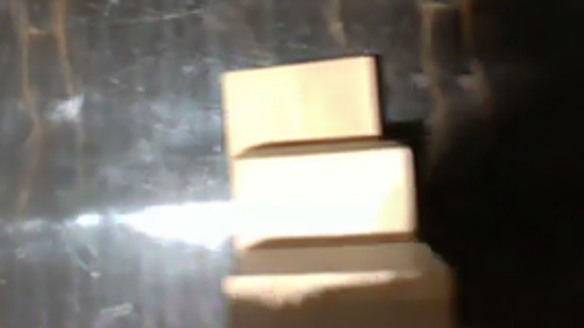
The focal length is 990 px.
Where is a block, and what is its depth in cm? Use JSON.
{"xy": [298, 103], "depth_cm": 31.1}
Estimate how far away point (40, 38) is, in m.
0.364
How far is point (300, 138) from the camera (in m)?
0.311
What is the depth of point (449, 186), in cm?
35.6
